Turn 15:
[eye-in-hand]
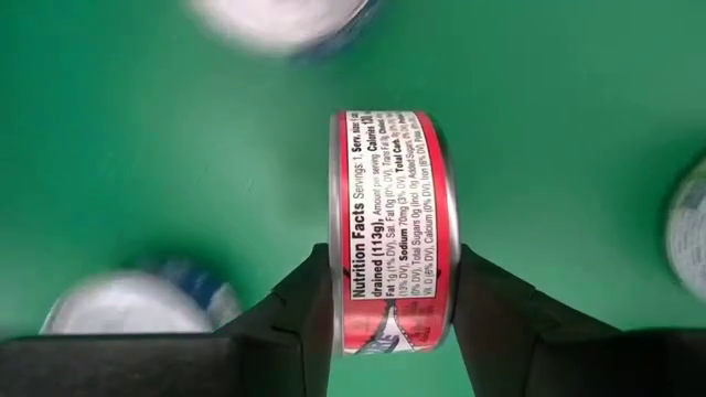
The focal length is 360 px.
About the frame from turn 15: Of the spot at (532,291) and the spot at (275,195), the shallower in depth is the spot at (532,291).
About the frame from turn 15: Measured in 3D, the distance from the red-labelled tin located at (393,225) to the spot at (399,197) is 0.7cm.
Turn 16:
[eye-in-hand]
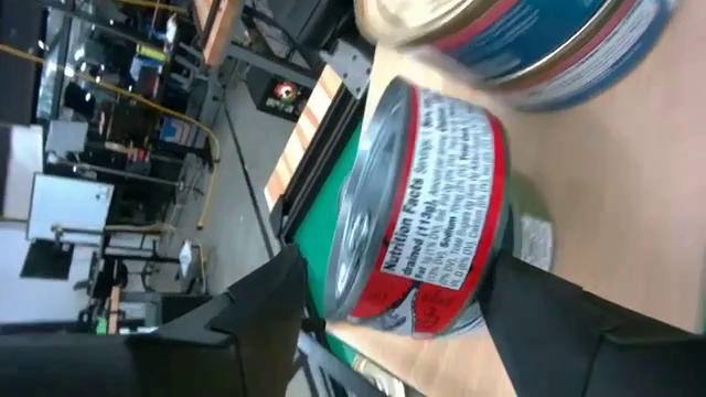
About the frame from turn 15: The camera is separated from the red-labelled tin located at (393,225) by 8.8cm.
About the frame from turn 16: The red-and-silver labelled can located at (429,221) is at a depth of 9.1cm.
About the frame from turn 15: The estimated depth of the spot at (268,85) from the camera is 17.3cm.
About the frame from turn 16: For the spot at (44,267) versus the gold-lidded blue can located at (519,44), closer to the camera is the gold-lidded blue can located at (519,44).
